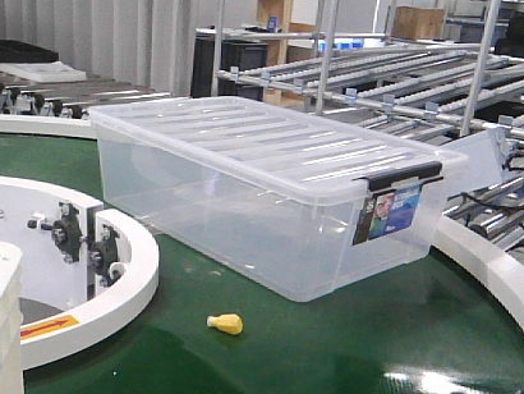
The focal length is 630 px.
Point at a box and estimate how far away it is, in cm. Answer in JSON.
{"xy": [275, 189], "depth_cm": 83.2}
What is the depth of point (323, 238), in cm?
84.3
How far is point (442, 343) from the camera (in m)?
0.785
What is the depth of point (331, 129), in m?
1.152
